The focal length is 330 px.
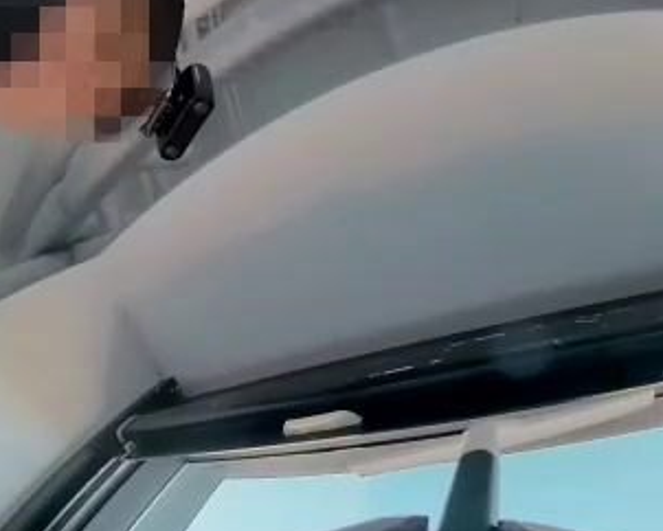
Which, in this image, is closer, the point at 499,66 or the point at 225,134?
the point at 499,66

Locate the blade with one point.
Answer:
[506,426]

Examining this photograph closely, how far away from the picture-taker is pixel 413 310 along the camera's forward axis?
35.9 centimetres

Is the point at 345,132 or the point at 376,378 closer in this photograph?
the point at 376,378

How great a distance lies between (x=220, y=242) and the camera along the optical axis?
0.455 m

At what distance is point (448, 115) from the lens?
0.302 m

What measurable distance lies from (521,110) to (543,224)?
0.108 m

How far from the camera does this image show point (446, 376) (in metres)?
0.220

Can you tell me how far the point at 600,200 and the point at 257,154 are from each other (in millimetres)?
358

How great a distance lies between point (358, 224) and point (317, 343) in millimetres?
159

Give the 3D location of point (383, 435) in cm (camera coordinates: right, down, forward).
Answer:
(3.4, 13.0, 23.5)

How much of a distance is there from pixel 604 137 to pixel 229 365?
1.798 ft

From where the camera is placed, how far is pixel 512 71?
26.7 cm

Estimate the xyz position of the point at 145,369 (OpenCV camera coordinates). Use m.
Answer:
(-0.345, 0.166, 0.599)

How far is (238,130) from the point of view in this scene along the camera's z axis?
0.405 m

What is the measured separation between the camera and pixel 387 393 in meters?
0.241

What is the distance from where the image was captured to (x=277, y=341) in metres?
0.454

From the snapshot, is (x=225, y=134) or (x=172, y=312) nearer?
(x=225, y=134)
